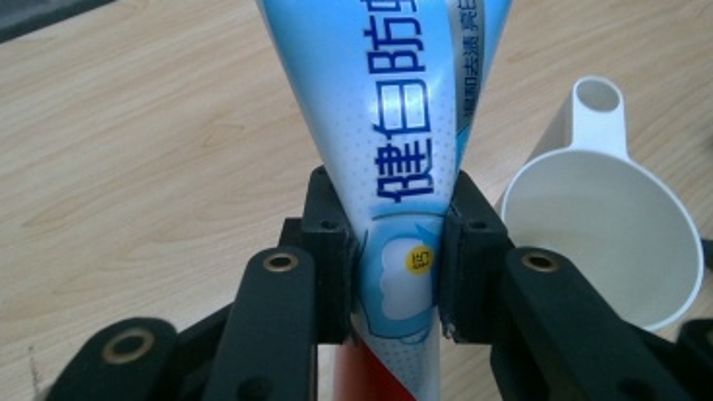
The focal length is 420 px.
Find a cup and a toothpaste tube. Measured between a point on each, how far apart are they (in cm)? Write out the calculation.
Cup: pixel (589, 208), depth ≈ 20.1 cm
Toothpaste tube: pixel (384, 12), depth ≈ 7.8 cm
Gap across the image ≈ 12.0 cm
Depth gap = 20.1 − 7.8 = 12.3 cm
Distance = √(gap across the image² + depth gap²) = √(12.0² + 12.3²) = 17.2 cm
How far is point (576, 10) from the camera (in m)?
0.35
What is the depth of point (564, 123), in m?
0.20
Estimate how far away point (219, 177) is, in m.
0.29
